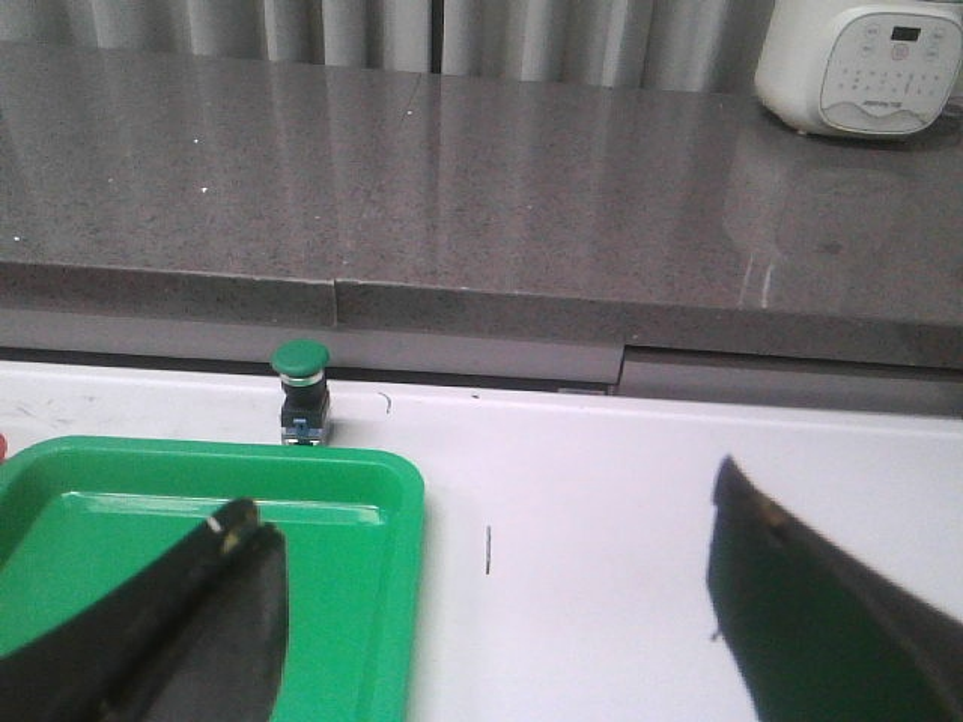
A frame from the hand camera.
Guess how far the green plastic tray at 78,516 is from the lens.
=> 46.9 cm.
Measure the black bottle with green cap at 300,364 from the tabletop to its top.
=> It stands 7.6 cm high.
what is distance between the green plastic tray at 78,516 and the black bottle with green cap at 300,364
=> It comes to 16.4 cm.
